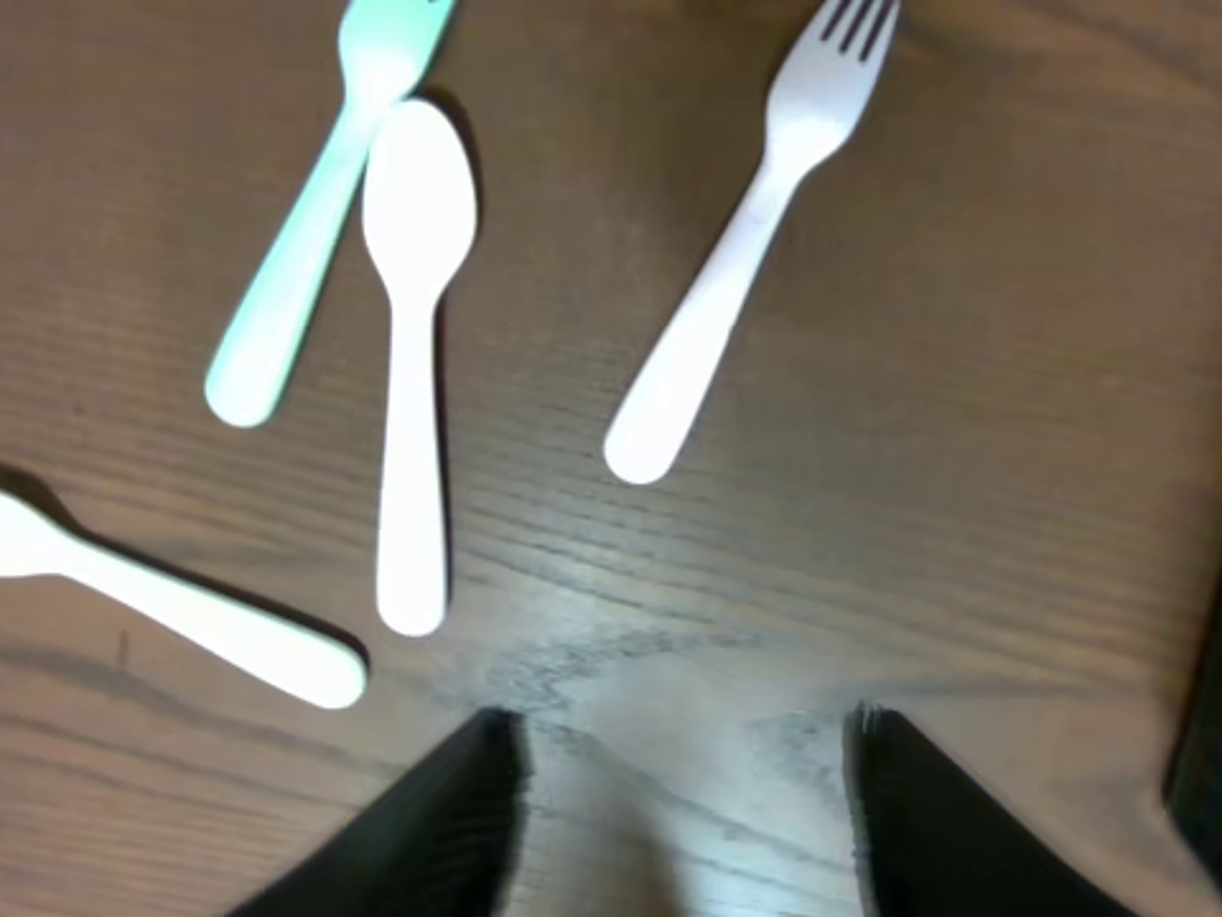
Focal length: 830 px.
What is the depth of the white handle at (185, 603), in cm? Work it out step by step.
Real span: about 10.2 cm
Edge pixels: (76, 548), (363, 692)
Span in the image = sqrt((363 - 76)^2 + (692 - 548)^2) = 321 px
Depth = focal length * real span / span in the image = 830 * 10.2 / 321 = 26.4 cm
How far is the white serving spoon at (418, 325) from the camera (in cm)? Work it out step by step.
Real span: about 16.1 cm
Edge pixels: (418, 100), (418, 635)
Span in the image = 635 - 100 = 535 px
Depth = focal length * real span / span in the image = 830 * 16.1 / 535 = 25.0 cm
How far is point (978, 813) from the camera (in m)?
0.068
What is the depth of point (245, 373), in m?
0.249
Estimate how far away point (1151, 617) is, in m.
0.266
